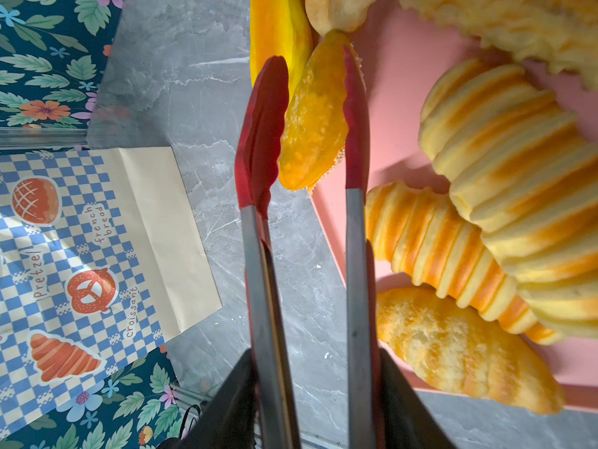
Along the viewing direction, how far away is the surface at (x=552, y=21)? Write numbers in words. ten centimetres
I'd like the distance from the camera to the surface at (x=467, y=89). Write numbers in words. twelve centimetres
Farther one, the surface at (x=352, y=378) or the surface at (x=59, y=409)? the surface at (x=59, y=409)
